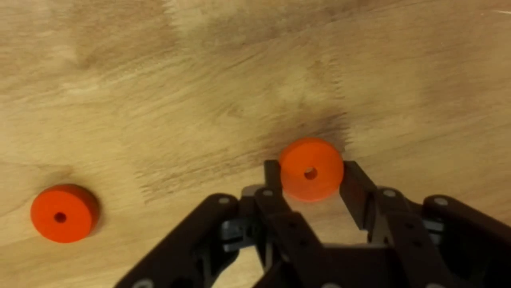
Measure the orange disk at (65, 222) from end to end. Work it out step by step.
Actual size ~ 3.7 cm
Edges: (65, 184), (65, 243)
Size in the image = 243 - 184 = 59 px
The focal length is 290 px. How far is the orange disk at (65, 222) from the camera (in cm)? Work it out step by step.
Depth = focal length * actual size / size in the image = 290 * 3.7 / 59 = 18.2 cm
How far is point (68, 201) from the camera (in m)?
0.173
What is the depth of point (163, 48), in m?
0.162
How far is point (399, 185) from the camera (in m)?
0.192
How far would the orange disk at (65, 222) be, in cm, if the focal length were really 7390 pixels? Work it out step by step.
Depth = focal length * actual size / size in the image = 7390 * 3.7 / 59 = 463.4 cm
